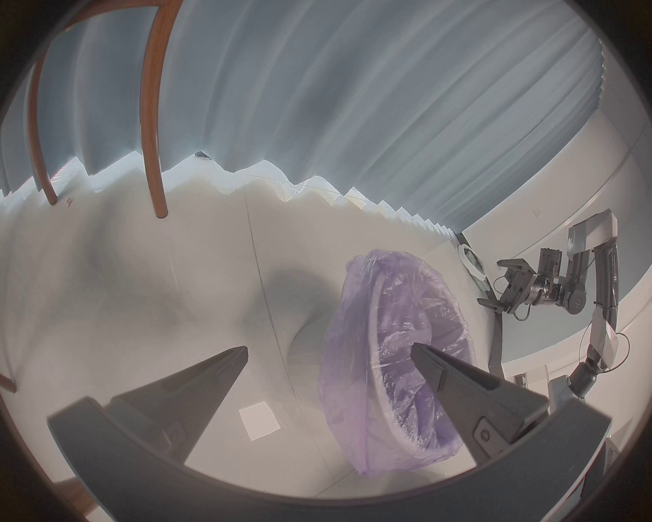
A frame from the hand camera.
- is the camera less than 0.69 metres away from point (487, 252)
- nope
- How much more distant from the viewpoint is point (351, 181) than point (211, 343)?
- 0.350 metres
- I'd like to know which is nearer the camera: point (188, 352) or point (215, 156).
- point (188, 352)
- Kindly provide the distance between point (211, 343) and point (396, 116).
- 0.692 metres
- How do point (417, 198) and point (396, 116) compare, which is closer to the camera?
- point (396, 116)
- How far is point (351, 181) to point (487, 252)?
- 1.892 metres
